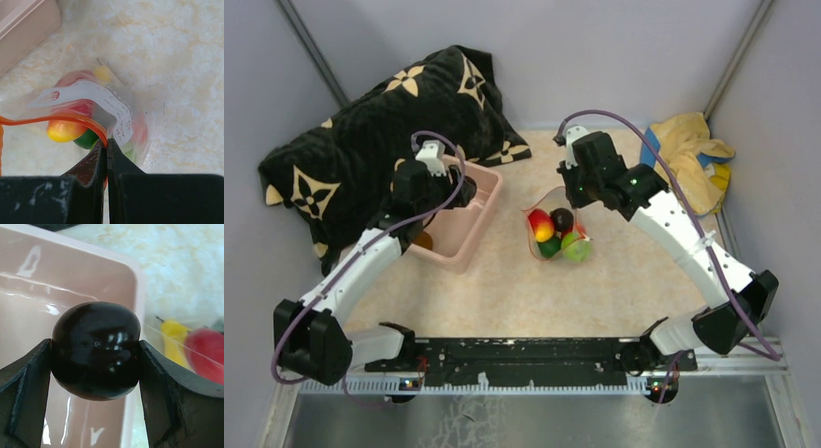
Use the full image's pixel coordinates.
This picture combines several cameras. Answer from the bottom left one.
> Across, is the dark brown fruit @ (96, 334) bigger than 36 millimetres?
yes
> Kindly provide the distance between the pink tub @ (53, 234) and the dark brown fruit @ (96, 334). I need it in millimeters. Digits only.
158
> Which is at less depth: the dark brown fruit @ (96, 334) or the pink tub @ (53, 234)?
dark brown fruit
